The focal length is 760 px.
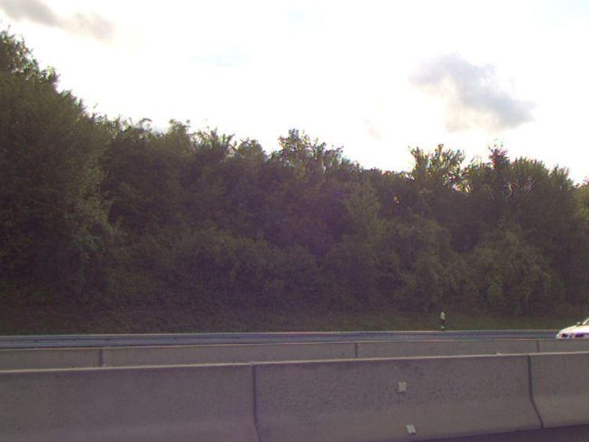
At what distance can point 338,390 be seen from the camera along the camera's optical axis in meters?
7.31

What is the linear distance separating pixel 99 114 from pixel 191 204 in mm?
6629

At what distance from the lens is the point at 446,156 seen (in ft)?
141

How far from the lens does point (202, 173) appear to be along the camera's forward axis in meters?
33.1

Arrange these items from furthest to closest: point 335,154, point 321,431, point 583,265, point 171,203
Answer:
point 583,265, point 335,154, point 171,203, point 321,431

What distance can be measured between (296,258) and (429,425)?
2359 cm

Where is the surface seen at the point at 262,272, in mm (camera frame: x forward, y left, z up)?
(31552, 1306, -2073)

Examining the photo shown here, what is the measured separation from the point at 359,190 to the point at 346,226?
9.82ft

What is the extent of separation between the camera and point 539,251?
125 feet

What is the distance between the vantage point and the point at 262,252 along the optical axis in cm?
3119

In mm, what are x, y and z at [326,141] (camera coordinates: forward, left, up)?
(39019, -1609, 3818)

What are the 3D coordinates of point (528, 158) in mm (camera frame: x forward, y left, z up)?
(41376, -12638, 3194)

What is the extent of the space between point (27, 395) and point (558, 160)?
38.2 m

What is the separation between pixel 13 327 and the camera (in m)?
24.1

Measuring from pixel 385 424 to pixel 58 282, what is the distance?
21419mm

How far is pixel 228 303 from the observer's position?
2930 centimetres

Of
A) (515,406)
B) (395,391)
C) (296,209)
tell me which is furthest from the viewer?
(296,209)

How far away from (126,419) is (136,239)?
24.1m

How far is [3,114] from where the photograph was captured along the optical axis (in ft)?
81.3

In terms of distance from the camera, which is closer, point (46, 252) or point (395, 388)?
point (395, 388)

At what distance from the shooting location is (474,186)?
134 feet

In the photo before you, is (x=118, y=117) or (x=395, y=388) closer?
(x=395, y=388)
